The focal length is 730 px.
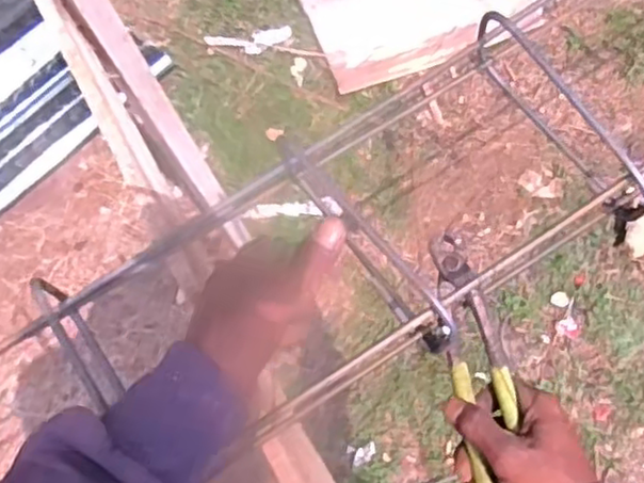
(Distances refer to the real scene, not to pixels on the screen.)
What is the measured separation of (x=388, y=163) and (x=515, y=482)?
42.65 inches

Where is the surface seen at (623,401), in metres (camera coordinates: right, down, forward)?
(0.563, 0.297, 1.322)

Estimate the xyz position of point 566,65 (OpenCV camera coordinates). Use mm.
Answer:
(544, -390, 1550)

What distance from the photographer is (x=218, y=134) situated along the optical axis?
60.33 inches

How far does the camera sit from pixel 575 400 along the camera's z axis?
133.7 cm

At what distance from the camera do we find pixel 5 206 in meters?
1.493

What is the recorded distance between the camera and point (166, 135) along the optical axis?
92.8cm

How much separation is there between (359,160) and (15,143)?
0.706 m

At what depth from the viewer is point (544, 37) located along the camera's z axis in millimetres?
1561

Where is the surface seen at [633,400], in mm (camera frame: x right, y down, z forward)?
(582, 295, 1318)

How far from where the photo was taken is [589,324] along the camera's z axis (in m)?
1.361

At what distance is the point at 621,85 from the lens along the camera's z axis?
1.515 metres

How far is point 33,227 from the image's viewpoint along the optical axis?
148.5 cm

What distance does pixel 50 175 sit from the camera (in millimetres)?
1506

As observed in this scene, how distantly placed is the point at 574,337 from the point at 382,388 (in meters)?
0.378
